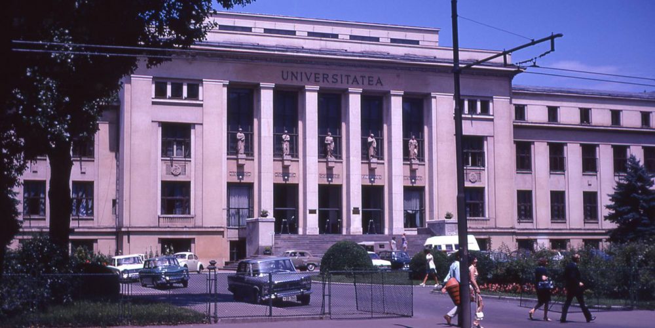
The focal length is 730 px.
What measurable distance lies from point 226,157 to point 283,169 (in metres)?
4.57

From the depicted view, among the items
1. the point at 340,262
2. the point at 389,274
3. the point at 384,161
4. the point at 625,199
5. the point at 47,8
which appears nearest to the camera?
the point at 47,8

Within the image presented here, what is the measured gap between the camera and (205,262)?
55312 millimetres

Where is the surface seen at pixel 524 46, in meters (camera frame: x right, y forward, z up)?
(5.18, 19.22, 3.06)

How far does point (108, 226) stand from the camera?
181 ft

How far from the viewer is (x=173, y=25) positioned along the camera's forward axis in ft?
84.1

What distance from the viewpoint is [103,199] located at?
182 feet

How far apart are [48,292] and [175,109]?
36.3 m

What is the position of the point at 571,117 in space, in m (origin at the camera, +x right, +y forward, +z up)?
(21.84, 65.62, 4.19)

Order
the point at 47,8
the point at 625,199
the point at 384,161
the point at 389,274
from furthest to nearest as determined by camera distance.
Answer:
the point at 384,161, the point at 625,199, the point at 389,274, the point at 47,8

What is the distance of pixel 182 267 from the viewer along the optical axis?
3597 cm

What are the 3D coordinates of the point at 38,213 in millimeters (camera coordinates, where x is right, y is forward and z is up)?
(-21187, 53844, -3631)

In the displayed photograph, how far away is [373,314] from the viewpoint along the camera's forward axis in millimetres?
23062

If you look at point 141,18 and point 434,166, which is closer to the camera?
point 141,18

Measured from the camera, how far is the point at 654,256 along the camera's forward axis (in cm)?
2864

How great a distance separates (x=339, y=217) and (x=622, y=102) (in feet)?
94.7

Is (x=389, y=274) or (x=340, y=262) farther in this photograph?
(x=340, y=262)

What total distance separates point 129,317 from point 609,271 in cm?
1704

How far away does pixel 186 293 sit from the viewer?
28.8 meters

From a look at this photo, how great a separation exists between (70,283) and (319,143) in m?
39.7

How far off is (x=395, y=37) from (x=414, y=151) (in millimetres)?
15184

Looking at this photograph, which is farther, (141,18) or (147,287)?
(147,287)

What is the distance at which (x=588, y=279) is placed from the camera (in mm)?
27219
